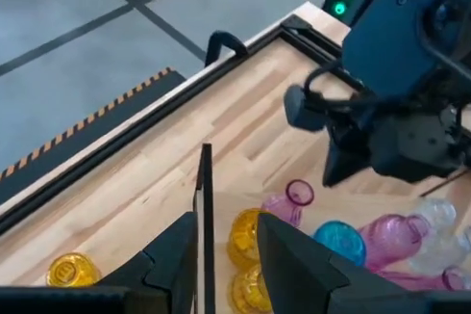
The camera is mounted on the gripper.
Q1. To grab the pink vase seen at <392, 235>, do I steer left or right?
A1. Right

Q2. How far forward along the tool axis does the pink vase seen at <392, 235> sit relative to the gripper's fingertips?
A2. 26.3 cm

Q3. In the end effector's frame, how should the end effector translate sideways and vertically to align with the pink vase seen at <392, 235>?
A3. 24.1 cm to the right, then 16.4 cm down

